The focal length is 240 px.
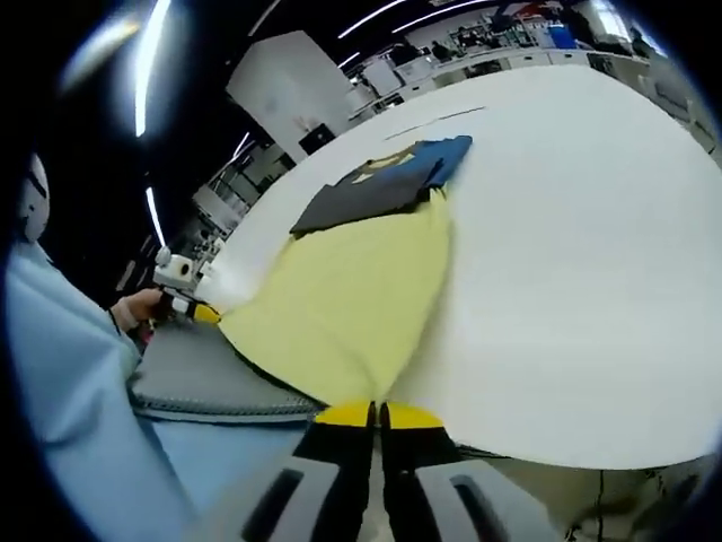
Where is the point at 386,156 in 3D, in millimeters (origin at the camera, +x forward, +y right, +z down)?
(448, 27, -276)

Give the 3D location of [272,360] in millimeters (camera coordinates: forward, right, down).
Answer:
(184, -86, 63)

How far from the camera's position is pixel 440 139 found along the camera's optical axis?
354 mm

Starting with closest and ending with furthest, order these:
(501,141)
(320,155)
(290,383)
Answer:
(290,383) → (501,141) → (320,155)

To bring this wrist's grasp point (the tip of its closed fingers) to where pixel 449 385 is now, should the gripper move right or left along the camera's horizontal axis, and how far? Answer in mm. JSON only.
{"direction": "right", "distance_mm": 36}

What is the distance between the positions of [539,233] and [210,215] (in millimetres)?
6034

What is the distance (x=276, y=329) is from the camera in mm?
212

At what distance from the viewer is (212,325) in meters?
0.354

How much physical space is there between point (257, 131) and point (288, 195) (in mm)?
3201

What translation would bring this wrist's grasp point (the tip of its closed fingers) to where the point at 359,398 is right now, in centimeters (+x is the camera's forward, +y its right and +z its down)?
(0.0, -2.0, 0.9)

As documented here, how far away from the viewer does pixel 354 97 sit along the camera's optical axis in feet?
6.759

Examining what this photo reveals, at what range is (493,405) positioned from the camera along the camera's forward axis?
11.0cm

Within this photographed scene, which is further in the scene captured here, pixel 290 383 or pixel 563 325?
pixel 290 383

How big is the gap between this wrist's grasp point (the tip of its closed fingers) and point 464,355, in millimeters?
49

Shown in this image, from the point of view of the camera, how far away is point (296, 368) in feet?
0.547

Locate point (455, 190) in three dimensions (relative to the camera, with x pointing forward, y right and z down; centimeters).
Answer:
(23.6, 9.0, -10.6)

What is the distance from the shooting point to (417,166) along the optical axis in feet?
0.975

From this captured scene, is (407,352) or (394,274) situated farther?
(394,274)

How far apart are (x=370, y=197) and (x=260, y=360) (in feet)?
0.792

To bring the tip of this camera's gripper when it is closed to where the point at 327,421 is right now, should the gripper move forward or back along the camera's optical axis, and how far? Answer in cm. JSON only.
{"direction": "back", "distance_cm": 4.4}

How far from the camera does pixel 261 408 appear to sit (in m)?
0.137

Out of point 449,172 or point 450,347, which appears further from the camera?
point 449,172

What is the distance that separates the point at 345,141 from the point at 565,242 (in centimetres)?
94.9

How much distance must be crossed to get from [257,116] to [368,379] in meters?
3.818

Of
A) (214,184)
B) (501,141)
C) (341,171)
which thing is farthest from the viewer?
(214,184)

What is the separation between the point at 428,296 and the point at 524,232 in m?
0.093

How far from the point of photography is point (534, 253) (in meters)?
0.142
